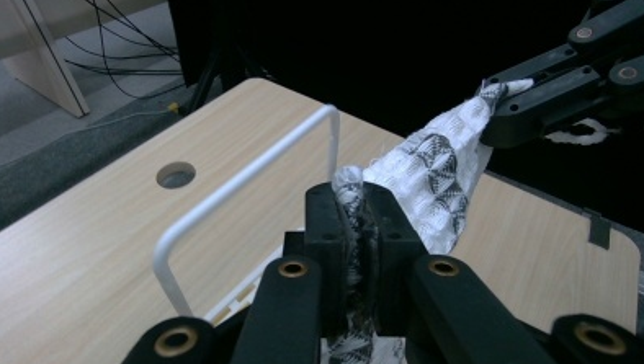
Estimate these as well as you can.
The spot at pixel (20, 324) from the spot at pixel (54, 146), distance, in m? Straight line: 1.373 metres.
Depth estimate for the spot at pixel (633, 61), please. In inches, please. The camera is 5.1 inches from the spot at pixel (633, 61).
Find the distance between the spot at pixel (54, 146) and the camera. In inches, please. Its depth is about 55.1 inches.
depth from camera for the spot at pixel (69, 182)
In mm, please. Roughly 1274 millimetres from the viewpoint.
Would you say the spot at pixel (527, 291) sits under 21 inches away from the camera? yes
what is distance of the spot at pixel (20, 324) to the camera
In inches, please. I'd estimate 12.4 inches.
